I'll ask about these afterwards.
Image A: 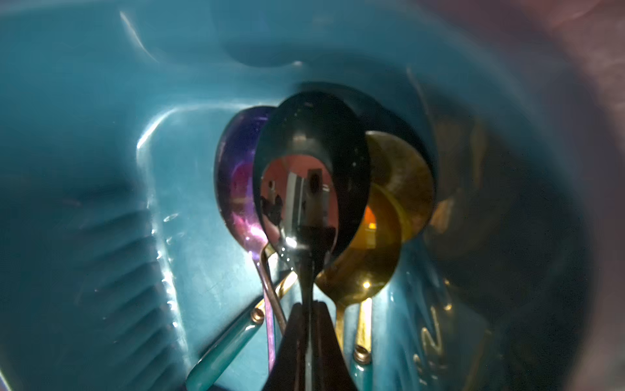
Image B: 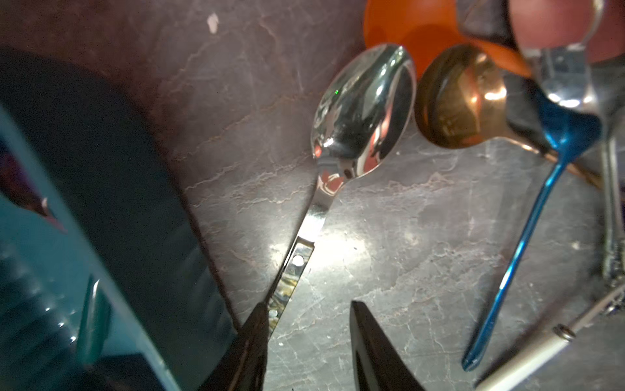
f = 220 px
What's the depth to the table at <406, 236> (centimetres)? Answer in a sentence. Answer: The range from the camera to the table at <406, 236> is 13.7 cm.
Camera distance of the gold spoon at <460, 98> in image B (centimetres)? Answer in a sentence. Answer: The z-distance from the camera to the gold spoon at <460, 98> in image B is 9.7 cm.
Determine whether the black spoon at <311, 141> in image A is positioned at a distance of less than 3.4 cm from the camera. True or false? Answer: false
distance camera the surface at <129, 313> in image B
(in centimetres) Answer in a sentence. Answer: The distance between the camera and the surface at <129, 313> in image B comes out to 8.4 cm.
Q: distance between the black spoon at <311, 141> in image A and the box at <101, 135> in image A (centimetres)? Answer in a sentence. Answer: Between the black spoon at <311, 141> in image A and the box at <101, 135> in image A, the distance is 9.1 cm.
